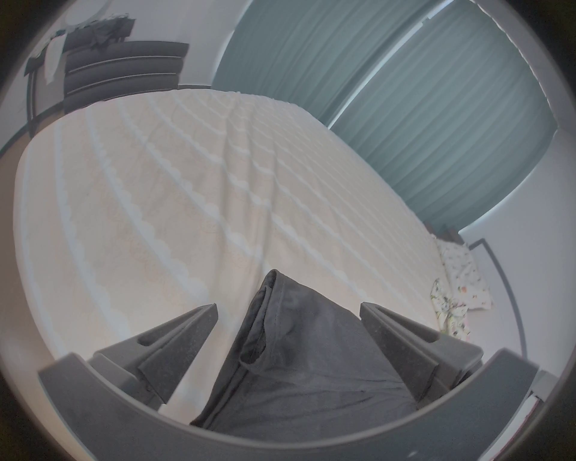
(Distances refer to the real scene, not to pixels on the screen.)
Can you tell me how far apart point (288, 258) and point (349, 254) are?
146 millimetres

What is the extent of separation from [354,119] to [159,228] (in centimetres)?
157.9

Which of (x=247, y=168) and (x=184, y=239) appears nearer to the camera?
(x=184, y=239)

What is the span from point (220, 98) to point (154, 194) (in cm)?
47.5

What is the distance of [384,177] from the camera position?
51.86 inches

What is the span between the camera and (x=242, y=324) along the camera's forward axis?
0.133 metres

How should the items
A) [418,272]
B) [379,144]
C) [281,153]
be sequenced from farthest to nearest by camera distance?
1. [379,144]
2. [418,272]
3. [281,153]

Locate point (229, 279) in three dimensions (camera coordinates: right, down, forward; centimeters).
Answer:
(-6.2, 5.3, 15.8)

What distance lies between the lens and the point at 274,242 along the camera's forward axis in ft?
0.707

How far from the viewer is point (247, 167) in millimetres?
269

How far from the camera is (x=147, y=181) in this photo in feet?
0.517

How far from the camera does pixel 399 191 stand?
1.326 metres

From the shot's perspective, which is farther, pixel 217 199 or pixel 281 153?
pixel 281 153

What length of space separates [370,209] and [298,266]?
403 mm

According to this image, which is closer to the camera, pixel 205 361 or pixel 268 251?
pixel 205 361

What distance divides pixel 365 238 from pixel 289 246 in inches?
9.27

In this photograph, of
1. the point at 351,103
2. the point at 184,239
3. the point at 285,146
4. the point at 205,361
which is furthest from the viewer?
the point at 351,103

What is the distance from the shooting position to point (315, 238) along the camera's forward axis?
0.868 feet

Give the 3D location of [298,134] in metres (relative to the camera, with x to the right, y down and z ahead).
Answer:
(0.043, -0.366, 0.538)

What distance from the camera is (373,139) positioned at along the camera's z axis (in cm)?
116.4

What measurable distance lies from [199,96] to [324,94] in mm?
1259

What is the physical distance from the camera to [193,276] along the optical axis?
0.455 feet

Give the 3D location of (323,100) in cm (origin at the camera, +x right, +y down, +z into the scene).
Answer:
(32.9, -117.6, 113.7)
